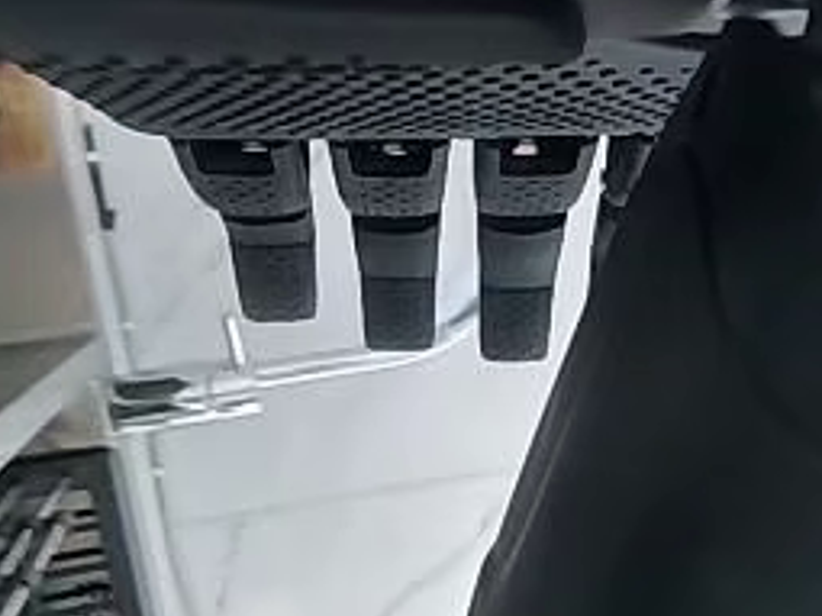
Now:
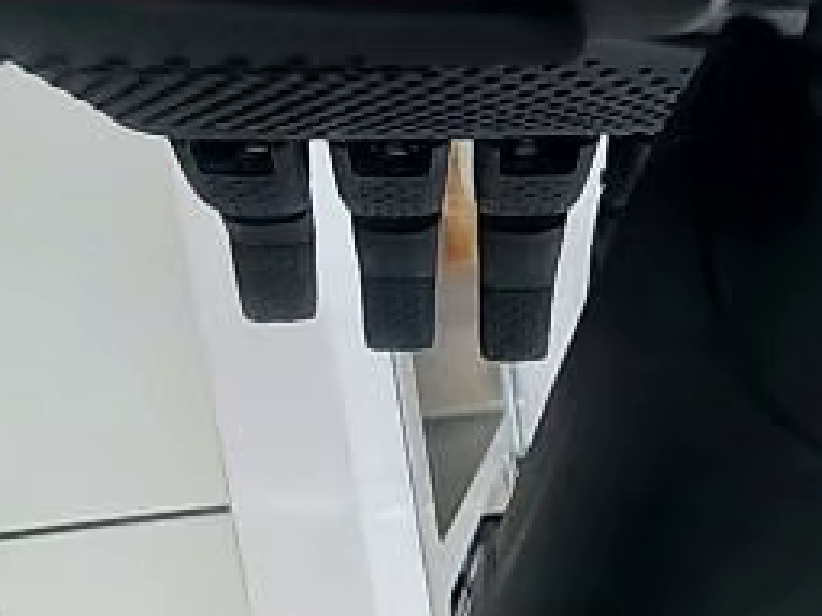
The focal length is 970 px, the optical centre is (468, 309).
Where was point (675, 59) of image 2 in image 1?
on the gripper
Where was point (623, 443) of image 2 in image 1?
on the gripper
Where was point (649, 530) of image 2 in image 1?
on the gripper
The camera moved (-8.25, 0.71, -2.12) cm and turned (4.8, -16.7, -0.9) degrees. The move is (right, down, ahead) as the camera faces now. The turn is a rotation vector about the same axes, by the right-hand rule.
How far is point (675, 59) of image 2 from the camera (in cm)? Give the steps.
In image 1: it moves with the camera, so can't triangulate
Depth: about 8.5 cm
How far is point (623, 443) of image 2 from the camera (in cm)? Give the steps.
In image 1: it moves with the camera, so can't triangulate
Depth: about 7.3 cm
